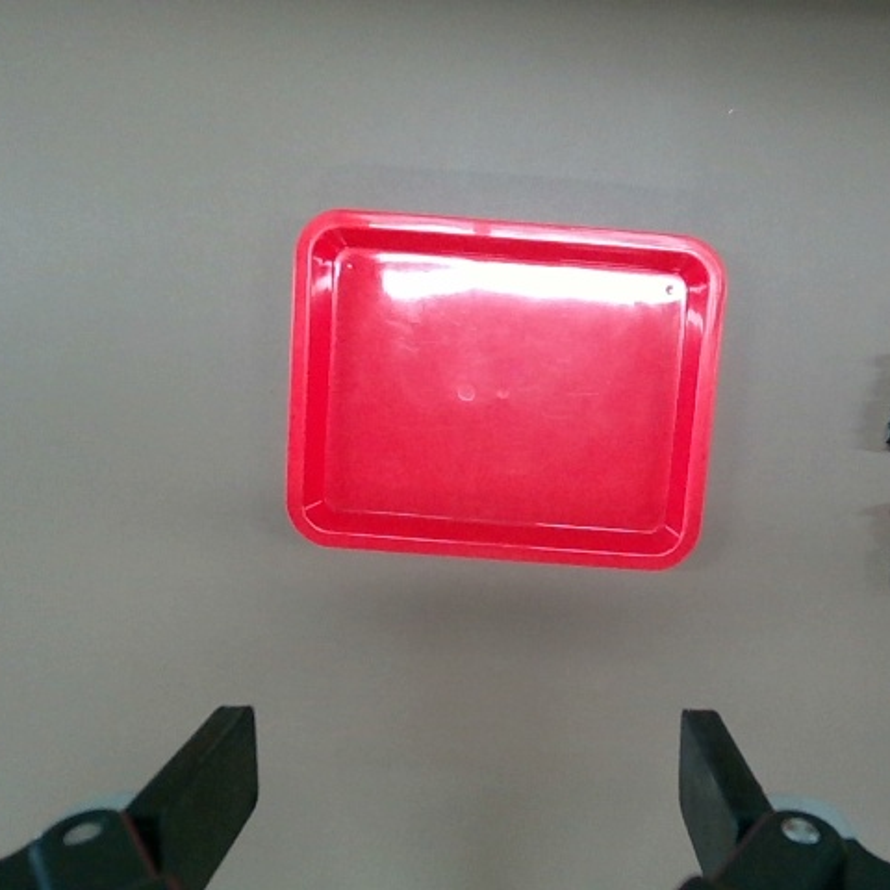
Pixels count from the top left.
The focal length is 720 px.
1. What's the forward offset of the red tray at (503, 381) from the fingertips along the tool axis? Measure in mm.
435
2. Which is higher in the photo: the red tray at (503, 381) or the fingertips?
the red tray at (503, 381)
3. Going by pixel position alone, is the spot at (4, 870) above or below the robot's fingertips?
below
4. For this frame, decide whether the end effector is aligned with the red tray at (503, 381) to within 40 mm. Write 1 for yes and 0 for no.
0
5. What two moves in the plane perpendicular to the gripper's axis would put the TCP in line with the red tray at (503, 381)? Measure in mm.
left by 1, up by 83
